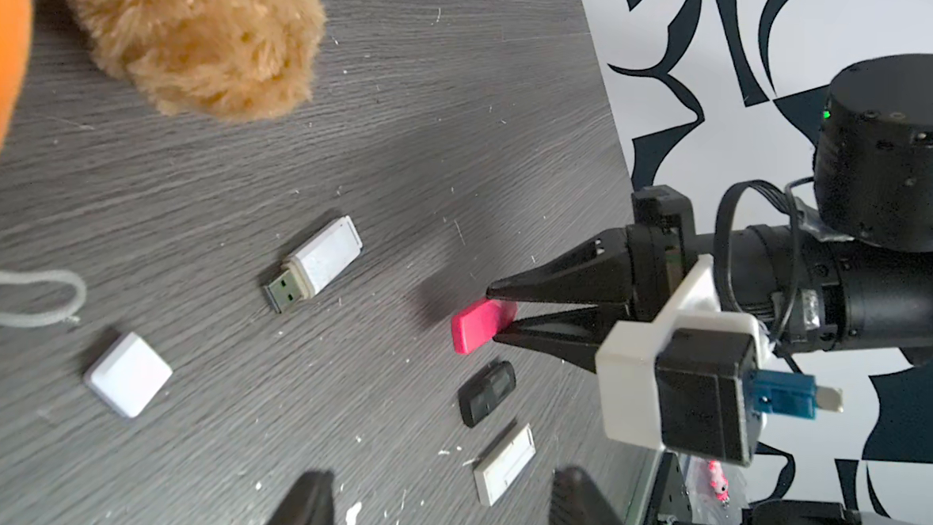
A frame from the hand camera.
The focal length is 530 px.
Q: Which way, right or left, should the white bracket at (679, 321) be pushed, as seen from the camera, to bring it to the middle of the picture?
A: left
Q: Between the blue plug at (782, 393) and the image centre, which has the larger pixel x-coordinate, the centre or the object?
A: the object
